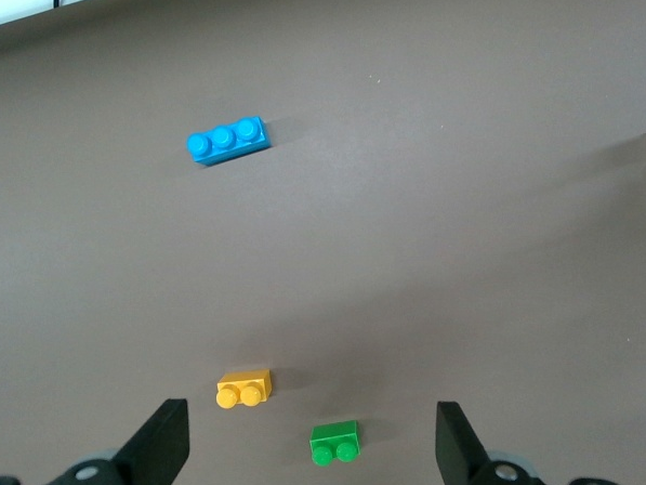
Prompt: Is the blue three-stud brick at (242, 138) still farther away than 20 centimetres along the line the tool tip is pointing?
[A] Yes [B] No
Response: A

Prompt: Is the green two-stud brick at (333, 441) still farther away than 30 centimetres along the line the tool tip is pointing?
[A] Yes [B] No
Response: A

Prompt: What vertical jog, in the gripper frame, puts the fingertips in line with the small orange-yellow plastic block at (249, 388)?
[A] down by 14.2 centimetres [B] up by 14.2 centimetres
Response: A

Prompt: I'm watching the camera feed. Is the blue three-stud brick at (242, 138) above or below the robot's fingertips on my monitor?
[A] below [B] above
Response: B

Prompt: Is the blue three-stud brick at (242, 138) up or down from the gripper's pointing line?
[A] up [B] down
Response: A

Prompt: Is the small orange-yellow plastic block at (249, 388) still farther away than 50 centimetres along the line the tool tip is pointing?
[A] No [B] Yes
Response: A

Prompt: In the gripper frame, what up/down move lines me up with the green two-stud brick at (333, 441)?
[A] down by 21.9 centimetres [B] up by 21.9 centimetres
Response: A

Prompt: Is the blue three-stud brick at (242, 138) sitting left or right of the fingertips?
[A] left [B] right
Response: A

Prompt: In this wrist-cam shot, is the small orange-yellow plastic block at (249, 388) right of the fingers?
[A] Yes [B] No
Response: B

